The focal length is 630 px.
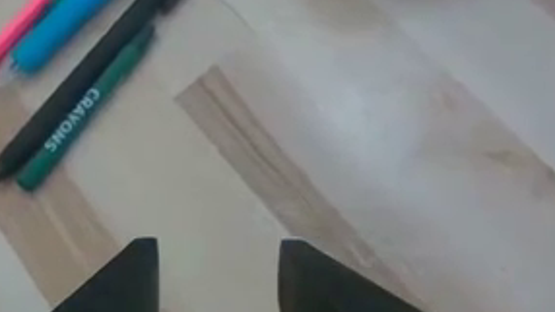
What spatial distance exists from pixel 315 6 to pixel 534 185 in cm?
10.6

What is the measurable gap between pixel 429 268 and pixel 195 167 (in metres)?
0.093

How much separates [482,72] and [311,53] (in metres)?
0.064

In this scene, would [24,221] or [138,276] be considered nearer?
[138,276]

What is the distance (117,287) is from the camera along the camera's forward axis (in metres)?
0.081

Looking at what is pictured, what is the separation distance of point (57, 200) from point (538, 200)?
0.179 m

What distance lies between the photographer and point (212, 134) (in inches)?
9.93

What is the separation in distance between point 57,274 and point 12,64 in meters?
0.095

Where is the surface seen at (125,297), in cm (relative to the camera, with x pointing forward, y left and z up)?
(7.8, 1.9, -1.8)

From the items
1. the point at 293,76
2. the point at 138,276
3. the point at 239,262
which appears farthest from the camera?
the point at 293,76

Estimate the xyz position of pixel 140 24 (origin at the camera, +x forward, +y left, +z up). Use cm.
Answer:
(26.2, 5.8, 5.6)

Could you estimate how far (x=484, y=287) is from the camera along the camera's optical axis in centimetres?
23.4

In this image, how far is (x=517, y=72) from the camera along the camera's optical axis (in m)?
0.256

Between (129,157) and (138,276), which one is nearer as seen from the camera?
(138,276)

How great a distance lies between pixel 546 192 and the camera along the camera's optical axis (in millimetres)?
243

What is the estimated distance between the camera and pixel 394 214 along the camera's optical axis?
0.241m

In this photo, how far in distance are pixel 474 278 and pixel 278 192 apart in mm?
74

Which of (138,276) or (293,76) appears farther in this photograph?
(293,76)

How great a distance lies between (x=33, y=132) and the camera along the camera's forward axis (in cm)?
24.9

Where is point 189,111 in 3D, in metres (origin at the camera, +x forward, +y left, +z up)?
(0.255, 0.036, 0.018)

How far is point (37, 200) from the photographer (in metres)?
0.246

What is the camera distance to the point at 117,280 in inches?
3.30

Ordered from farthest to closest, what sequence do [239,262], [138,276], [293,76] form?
1. [293,76]
2. [239,262]
3. [138,276]
